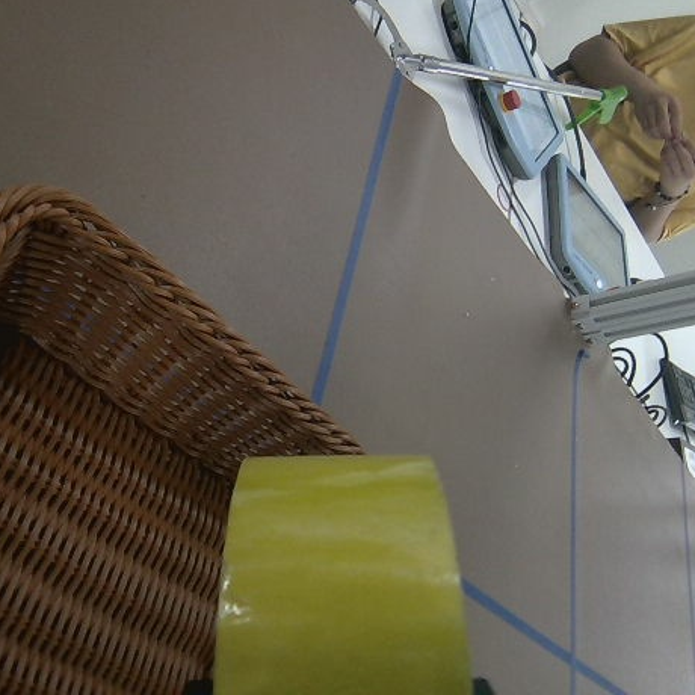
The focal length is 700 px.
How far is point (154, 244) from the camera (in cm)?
37.7
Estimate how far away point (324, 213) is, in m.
0.497
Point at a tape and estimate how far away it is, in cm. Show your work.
Pixel: (340, 603)
Edge pixels: (222, 575), (458, 575)
Apparent size = 458 - 222 = 236 px
Actual size ≈ 4.0 cm
Depth = focal length × actual size / apparent size = 700 × 4.0 / 236 = 11.9 cm
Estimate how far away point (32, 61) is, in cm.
34.7
